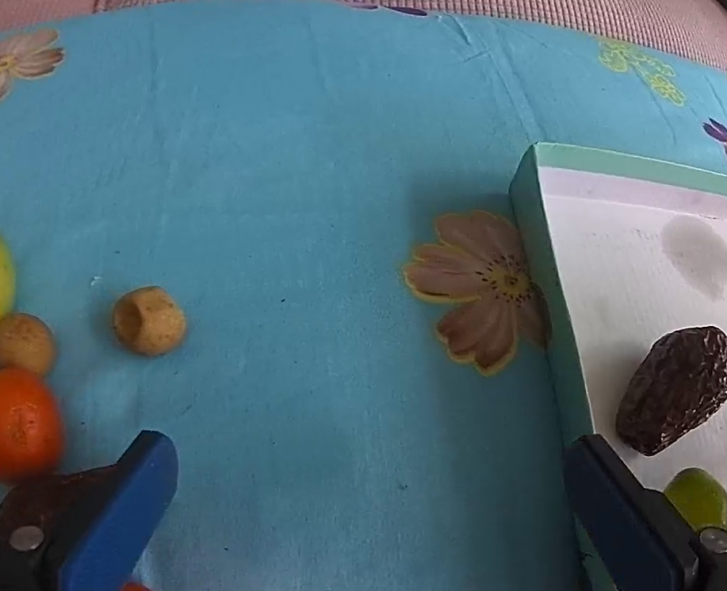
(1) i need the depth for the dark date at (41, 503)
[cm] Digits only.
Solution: 10.6
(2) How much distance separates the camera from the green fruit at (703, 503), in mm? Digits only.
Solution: 119
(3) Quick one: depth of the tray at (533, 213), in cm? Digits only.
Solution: 18.0
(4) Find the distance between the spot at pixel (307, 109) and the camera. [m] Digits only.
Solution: 0.222
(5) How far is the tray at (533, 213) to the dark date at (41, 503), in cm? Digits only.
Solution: 19.6
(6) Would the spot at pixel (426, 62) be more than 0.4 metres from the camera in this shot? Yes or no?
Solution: No
